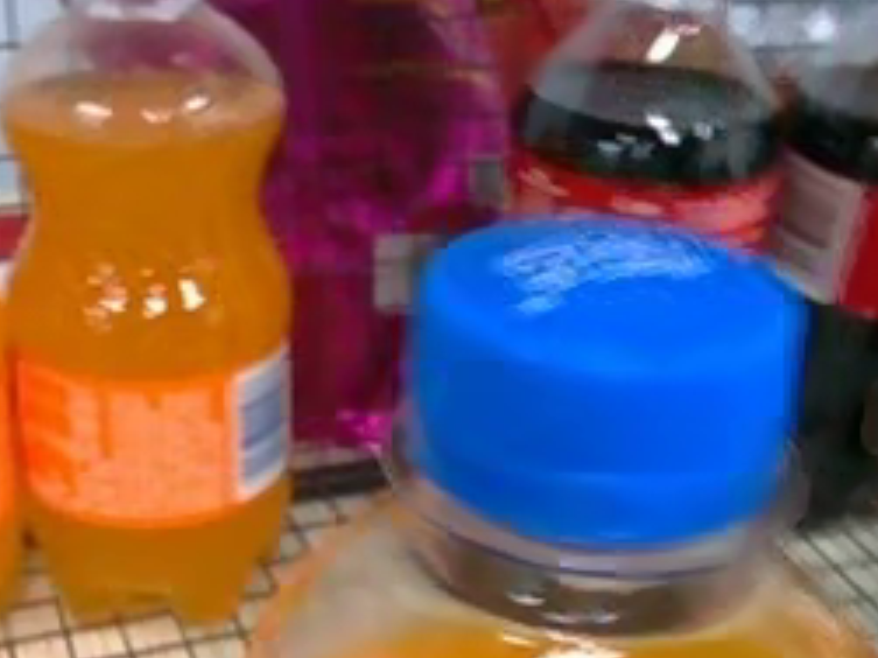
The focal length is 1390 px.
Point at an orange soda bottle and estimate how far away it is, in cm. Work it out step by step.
Pixel: (145, 96)
Edge pixels: (23, 249), (271, 241)
Size in pixels = sqrt((271 - 23)^2 + (249 - 241)^2) = 248 px
Actual size: about 5.3 cm
Depth = focal length * actual size / size in pixels = 1390 * 5.3 / 248 = 29.7 cm
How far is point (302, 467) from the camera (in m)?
0.363
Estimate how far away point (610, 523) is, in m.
0.099
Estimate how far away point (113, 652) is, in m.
0.309
